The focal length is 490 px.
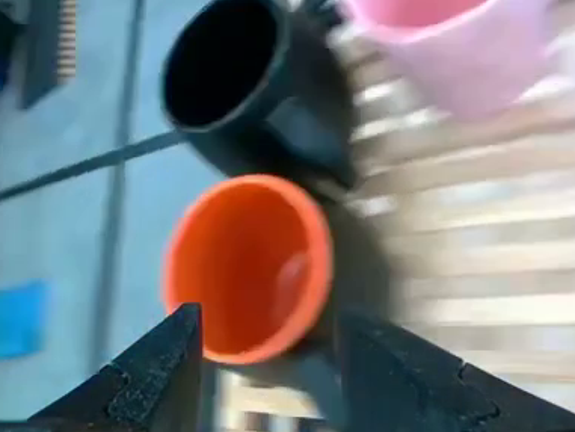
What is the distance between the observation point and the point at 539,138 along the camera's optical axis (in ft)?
0.864

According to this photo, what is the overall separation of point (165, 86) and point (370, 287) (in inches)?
6.75

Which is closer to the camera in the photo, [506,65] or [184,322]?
[184,322]

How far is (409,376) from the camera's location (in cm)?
7.4

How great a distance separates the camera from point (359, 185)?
0.316 meters

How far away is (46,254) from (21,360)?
1.285ft

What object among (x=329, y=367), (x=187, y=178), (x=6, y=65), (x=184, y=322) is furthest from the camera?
(x=6, y=65)

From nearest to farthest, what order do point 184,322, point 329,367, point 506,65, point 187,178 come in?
point 184,322, point 329,367, point 506,65, point 187,178

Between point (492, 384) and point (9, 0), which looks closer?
point (492, 384)

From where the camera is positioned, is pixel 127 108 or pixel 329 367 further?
pixel 127 108

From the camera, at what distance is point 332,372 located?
0.615 ft

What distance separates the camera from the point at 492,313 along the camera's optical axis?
256 mm

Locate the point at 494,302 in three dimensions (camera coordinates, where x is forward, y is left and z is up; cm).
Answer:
(25.7, -10.2, -4.4)

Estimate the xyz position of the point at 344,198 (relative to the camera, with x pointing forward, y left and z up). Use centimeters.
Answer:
(32.0, -3.5, 1.1)

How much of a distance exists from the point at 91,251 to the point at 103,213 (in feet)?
0.452

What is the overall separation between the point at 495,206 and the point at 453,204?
2.1cm

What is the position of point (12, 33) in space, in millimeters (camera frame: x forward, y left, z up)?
(2490, 1475, 980)

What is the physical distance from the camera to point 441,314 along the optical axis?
0.883ft

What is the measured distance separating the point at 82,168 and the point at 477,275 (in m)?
1.796

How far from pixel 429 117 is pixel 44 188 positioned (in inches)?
76.60

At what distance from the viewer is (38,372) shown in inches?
59.84

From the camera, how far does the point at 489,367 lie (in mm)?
250

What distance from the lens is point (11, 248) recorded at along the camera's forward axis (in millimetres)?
1893
